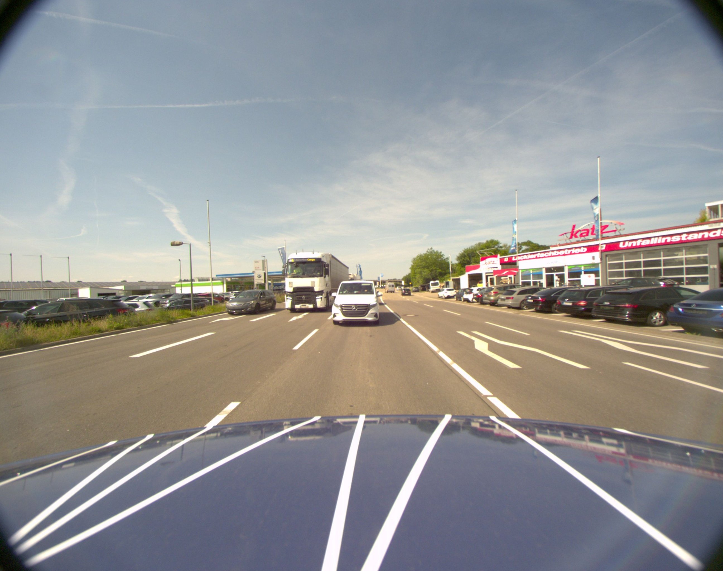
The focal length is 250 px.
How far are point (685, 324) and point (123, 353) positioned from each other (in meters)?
16.2

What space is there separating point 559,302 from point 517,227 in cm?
1986

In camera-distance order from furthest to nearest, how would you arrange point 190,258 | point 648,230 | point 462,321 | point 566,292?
1. point 648,230
2. point 190,258
3. point 566,292
4. point 462,321

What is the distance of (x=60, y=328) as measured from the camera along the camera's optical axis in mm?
8135

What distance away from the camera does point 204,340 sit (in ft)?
27.8

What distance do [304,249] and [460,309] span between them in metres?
29.9

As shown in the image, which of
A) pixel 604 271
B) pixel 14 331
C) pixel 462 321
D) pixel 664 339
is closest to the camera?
pixel 14 331

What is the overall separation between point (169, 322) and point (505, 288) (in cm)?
2271

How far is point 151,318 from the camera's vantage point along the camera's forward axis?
37.2 feet

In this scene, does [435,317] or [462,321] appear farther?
[435,317]

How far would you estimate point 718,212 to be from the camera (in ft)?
215

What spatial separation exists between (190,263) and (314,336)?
33.4 feet

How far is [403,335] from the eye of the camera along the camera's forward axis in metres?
8.30

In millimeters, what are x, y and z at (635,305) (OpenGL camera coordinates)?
(10092, -636, -9411)

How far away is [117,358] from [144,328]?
16.2 ft

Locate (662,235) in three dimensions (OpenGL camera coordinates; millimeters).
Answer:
(21855, 3877, -18556)

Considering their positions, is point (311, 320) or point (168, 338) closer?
point (168, 338)

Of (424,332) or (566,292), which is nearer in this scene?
(424,332)

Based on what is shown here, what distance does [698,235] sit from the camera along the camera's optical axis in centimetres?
1703

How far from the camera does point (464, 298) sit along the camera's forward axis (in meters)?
26.0

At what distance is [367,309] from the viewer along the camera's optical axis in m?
10.3

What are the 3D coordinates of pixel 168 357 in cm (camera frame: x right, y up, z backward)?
(-494, -174, -645)

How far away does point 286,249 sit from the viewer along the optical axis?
33335 millimetres
